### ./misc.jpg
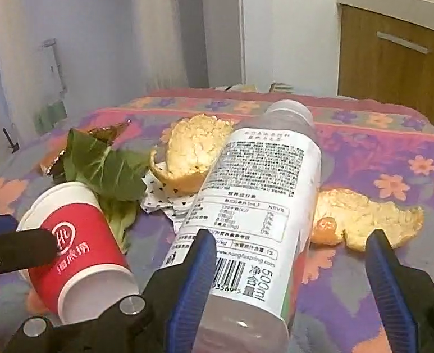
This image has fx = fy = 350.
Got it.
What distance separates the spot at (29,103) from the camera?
37.1 inches
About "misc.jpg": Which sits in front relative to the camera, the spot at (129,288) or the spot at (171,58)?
the spot at (129,288)
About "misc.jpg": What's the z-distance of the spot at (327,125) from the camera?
13.2 inches
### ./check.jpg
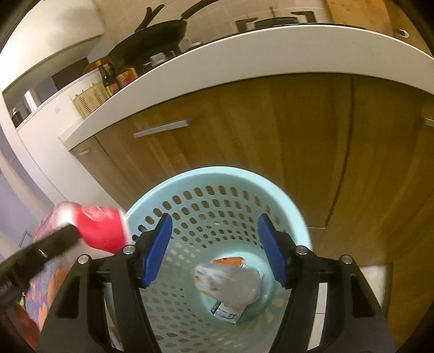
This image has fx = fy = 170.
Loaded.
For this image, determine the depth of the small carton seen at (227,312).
9.2 inches
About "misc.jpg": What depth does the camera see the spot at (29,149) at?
15.8 inches
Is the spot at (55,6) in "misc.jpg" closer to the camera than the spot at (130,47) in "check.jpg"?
nope
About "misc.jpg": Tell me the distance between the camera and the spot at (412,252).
7.5 inches
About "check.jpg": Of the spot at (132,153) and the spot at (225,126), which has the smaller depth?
the spot at (225,126)
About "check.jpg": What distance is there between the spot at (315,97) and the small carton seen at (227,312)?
14.3 inches
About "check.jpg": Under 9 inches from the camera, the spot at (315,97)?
yep
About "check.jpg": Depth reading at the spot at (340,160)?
7.6 inches
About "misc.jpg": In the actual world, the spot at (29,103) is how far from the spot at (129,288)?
38.2 inches
